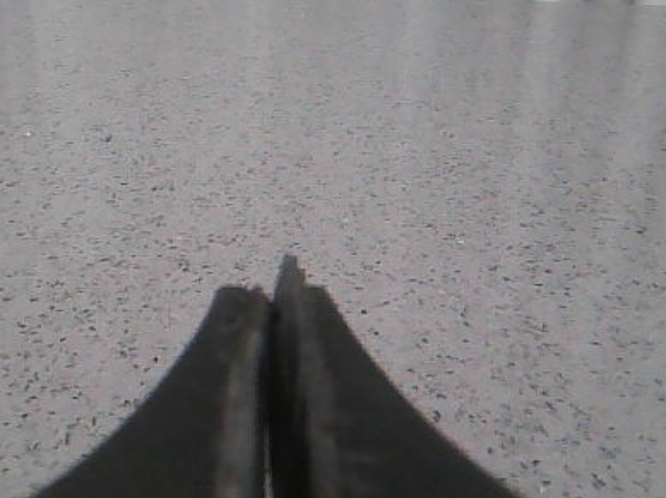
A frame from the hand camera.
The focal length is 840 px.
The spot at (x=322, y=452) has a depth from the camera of 3.2 in.
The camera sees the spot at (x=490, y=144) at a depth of 16.2 in.
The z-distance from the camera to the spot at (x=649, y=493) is 8.7 in.
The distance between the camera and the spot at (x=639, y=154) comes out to 16.2 in.
